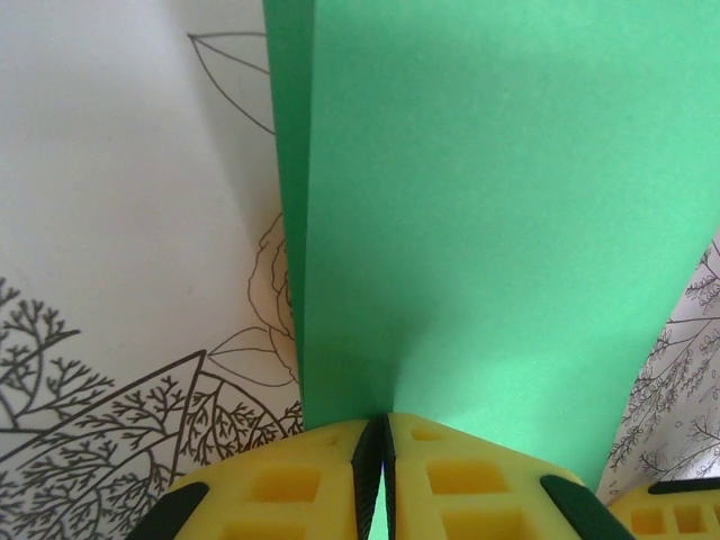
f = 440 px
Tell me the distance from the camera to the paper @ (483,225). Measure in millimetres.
89
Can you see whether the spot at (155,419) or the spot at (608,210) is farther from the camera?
spot at (608,210)
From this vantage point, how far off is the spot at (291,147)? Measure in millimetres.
68
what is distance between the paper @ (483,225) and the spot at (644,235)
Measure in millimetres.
59
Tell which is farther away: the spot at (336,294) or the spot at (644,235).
spot at (644,235)
